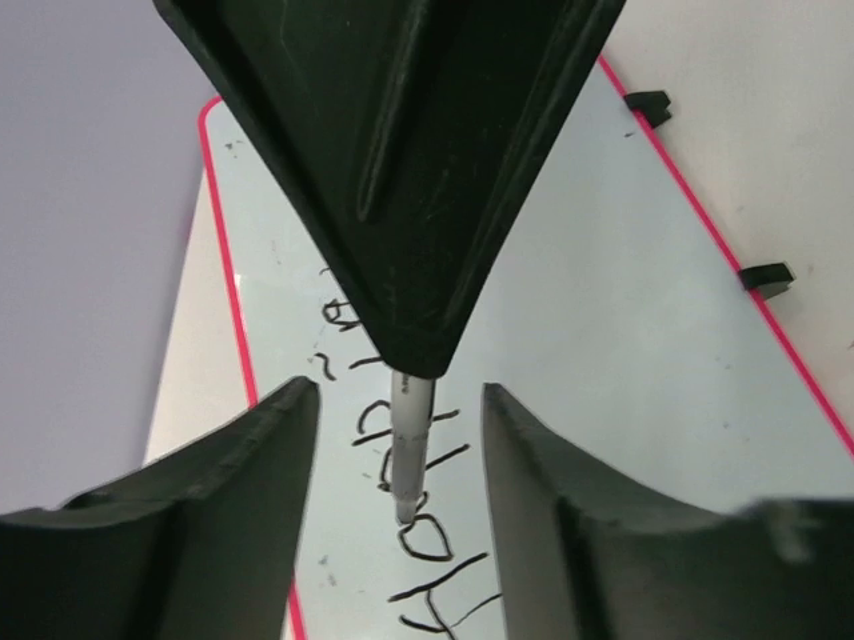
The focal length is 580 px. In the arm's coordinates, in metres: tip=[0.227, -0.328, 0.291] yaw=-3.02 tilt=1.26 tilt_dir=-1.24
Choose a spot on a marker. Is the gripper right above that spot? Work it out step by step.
Marker: pixel (412, 390)
Spot straight below the gripper: (644, 467)
Offset right in the image ≈ 0.017 m, ignoring height (the point only appears left of the landing spot because of the viewpoint)
Offset up in the image ≈ -0.004 m
Image right, in the arm's axes = (cos(yaw), sin(yaw)) = (cos(-3.02), sin(-3.02)) = (-0.993, -0.121)
Image up, in the arm's axes = (-sin(yaw), cos(yaw)) = (0.121, -0.993)
Move = offset right · image right + offset up · image up = 0.017 · (-0.993, -0.121) + (-0.004) · (0.121, -0.993) = (-0.017, 0.002) m
New position = tip + move = (0.227, -0.328) + (-0.017, 0.002) = (0.210, -0.326) m
Distance to move = √((-0.017)² + 0.002²) = 0.017 m
Lined up (within 0.02 m)? 0.017 < 0.02, so yes
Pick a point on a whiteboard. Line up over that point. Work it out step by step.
Whiteboard: pixel (621, 334)
Spot straight below the gripper: (644, 467)
Offset right in the image ≈ 0.010 m, ignoring height (the point only appears left of the landing spot because of the viewpoint)
Offset up in the image ≈ 0.069 m
Image right, in the arm's axes = (cos(yaw), sin(yaw)) = (cos(-3.02), sin(-3.02)) = (-0.993, -0.121)
Image up, in the arm's axes = (-sin(yaw), cos(yaw)) = (0.121, -0.993)
Move = offset right · image right + offset up · image up = 0.010 · (-0.993, -0.121) + 0.069 · (0.121, -0.993) = (-0.002, -0.070) m
New position = tip + move = (0.227, -0.328) + (-0.002, -0.070) = (0.225, -0.398) m
Distance to move = √((-0.002)² + (-0.070)²) = 0.070 m
Lined up already (within 0.02 m)? 0.070 ≥ 0.02, so no
